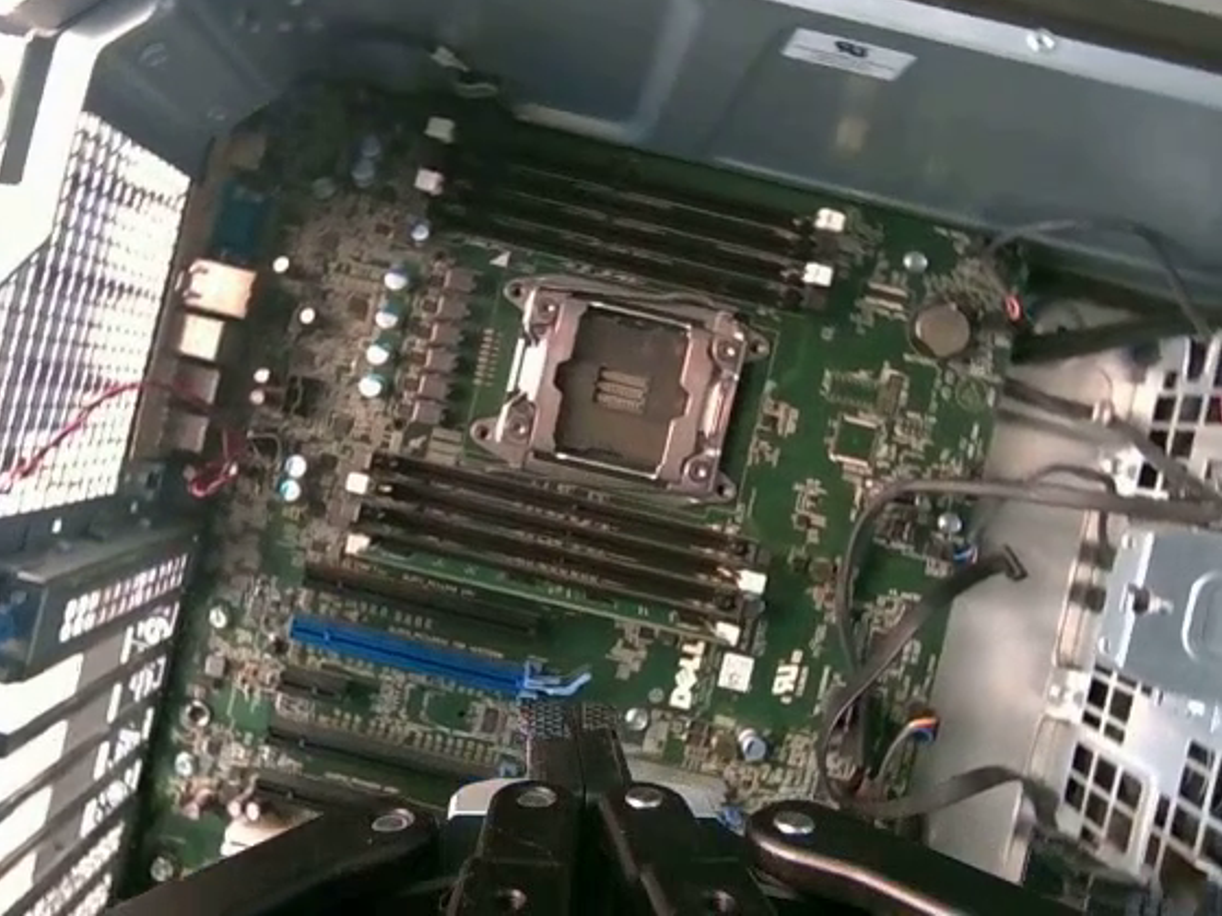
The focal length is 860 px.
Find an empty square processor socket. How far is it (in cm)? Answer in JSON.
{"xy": [617, 383], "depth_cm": 32.9}
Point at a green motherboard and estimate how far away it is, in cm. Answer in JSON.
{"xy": [860, 416], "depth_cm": 33.0}
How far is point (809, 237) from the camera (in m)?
0.317
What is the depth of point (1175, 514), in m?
0.276
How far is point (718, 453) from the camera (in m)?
0.325
